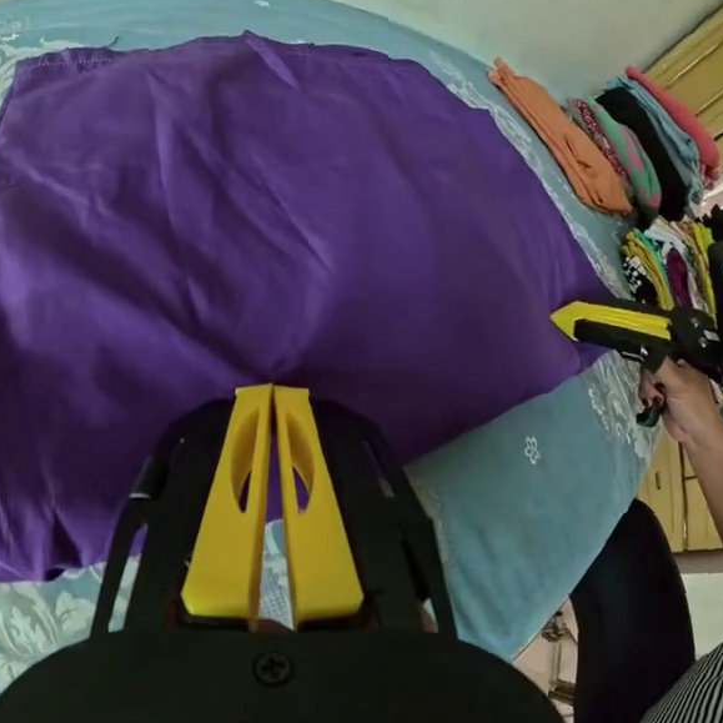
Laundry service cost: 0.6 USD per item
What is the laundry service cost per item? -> The laundry service costs 0.6 USD per item.
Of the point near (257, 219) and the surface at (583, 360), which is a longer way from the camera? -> The surface at (583, 360)
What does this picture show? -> A purple piece of fabric is spread on a light blue patterned cloth, with yellow-tipped grippers at it and piles of folded clothes off to the side.
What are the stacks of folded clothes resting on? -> They are on the light blue patterned cloth.
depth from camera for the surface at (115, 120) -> About 243 millimeters
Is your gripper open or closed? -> Almost fully closed
